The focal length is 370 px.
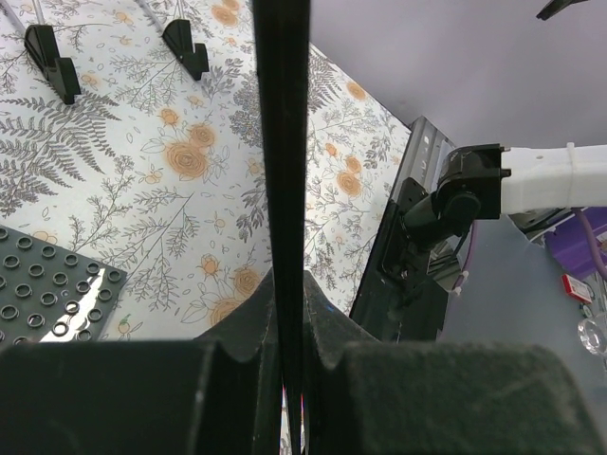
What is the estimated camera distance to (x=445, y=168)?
44.4cm

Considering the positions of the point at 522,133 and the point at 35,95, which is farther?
the point at 522,133

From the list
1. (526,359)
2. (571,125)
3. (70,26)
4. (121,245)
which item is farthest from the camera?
(571,125)

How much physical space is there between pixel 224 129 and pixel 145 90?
0.092 m

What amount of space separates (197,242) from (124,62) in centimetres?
22.1

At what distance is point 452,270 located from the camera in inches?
21.25

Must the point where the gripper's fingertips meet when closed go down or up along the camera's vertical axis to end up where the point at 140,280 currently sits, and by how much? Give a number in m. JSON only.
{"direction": "down", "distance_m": 0.023}

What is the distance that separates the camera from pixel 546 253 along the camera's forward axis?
0.731 metres

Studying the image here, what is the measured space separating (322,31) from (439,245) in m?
0.424

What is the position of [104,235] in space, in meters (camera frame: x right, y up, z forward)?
(-0.158, -0.004, 0.306)

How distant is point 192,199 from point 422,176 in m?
0.402

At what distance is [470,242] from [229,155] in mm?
400

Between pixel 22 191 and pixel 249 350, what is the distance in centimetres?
30.3

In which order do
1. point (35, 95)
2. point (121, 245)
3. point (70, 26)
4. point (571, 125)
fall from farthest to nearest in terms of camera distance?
point (571, 125) > point (70, 26) > point (35, 95) > point (121, 245)

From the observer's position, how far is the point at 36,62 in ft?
1.116

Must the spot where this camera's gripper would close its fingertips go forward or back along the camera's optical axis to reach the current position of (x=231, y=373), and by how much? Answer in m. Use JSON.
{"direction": "back", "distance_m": 0.103}

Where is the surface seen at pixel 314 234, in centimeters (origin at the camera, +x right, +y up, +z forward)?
(2.1, -0.4, 43.0)

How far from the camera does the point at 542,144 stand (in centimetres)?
67.2

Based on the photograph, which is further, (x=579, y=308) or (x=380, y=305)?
(x=579, y=308)

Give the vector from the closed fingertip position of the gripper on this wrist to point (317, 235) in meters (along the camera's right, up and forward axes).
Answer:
(0.026, 0.013, 0.281)

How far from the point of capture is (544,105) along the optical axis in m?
0.625

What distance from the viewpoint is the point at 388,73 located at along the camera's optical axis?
0.671 m

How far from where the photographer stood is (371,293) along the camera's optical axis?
434 mm

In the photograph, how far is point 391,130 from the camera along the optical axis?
0.631 metres

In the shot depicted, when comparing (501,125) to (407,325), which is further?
(501,125)

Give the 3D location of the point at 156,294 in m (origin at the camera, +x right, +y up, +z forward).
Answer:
(-0.115, -0.052, 0.307)

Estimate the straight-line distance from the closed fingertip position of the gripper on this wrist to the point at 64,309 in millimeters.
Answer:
200
